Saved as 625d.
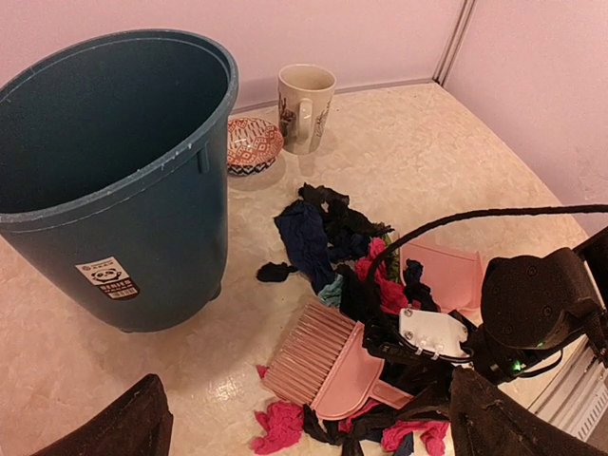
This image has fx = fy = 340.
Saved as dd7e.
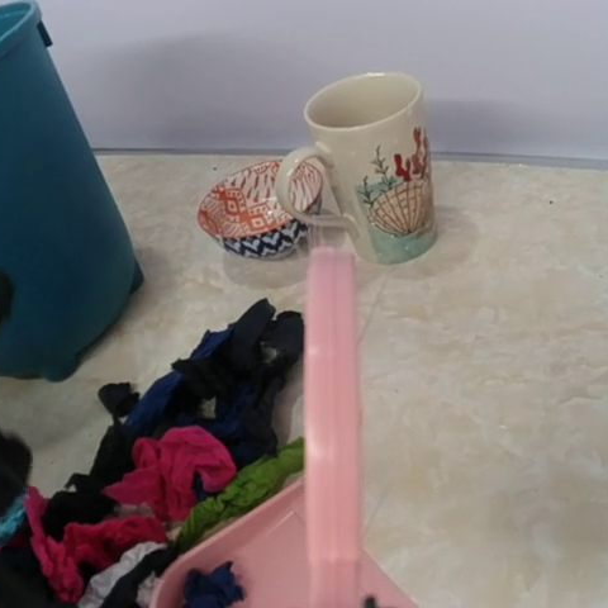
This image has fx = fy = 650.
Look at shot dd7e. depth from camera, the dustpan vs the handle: farther
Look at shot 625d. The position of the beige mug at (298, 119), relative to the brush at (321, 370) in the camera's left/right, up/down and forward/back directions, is 3cm to the left, 33cm up and 16cm forward.
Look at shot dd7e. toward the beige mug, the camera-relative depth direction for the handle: farther
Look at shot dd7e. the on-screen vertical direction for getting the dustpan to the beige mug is up
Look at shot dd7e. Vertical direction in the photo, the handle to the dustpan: down.
